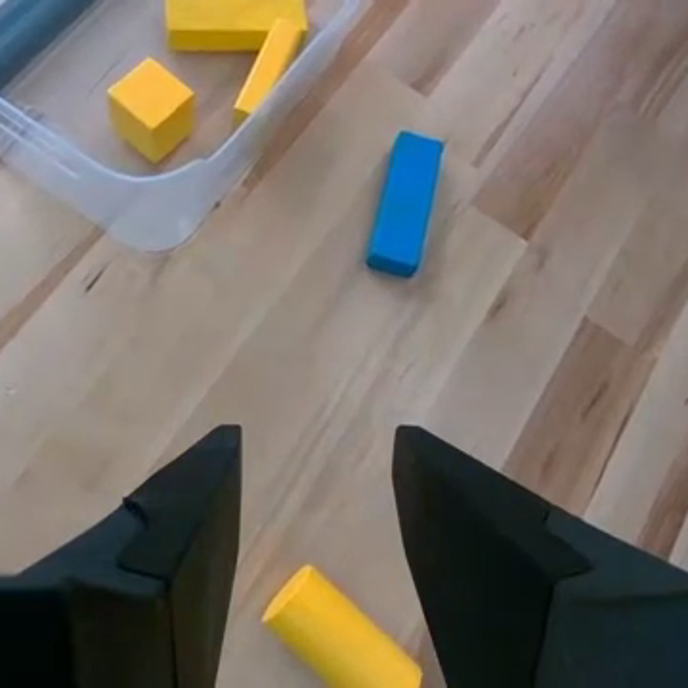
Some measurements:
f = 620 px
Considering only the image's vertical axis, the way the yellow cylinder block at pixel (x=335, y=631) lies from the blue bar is down.
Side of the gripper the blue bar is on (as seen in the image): right
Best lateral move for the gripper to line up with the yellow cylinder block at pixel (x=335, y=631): right.
